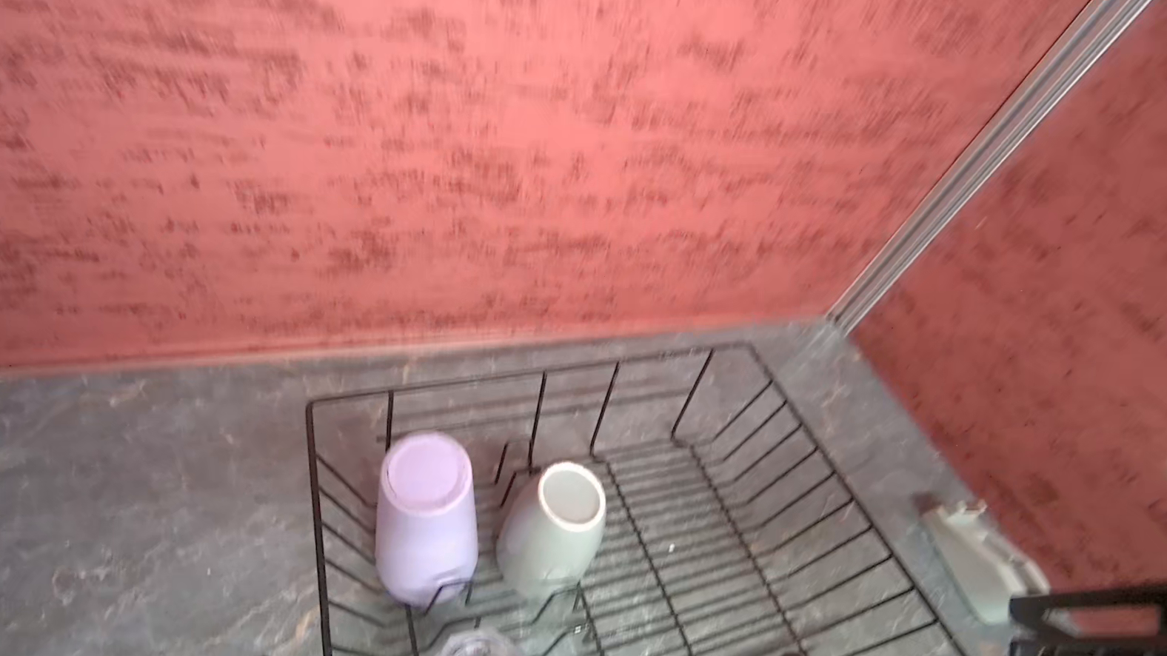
In this image, is the grey glazed mug narrower than 50mm? Answer yes or no. -> No
What is the real-world size of the grey glazed mug at its longest? Use millimeters. Just the number. -> 118
What's the camera depth reading for the lilac tumbler? Use millimeters. Just the number. -> 324
At what distance from the camera does the rack at pixel [746, 565] appear? Use millimeters. Just the number. -> 520
How far is the grey glazed mug from me, looking through this camera? Use millimeters. Just the number. -> 369
